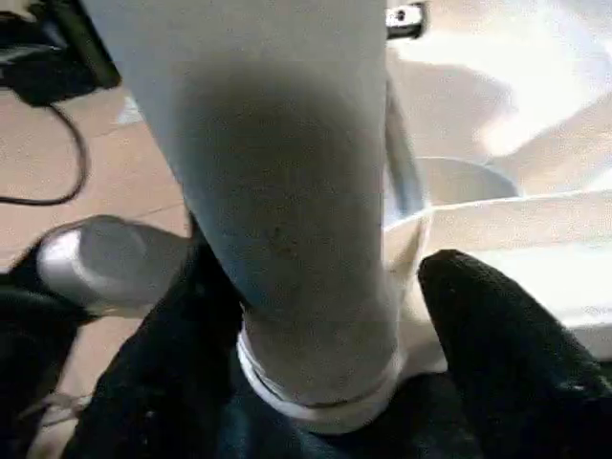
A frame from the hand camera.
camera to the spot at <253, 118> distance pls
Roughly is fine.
About 53 millimeters.
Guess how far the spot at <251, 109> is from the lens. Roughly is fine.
About 52 millimeters.
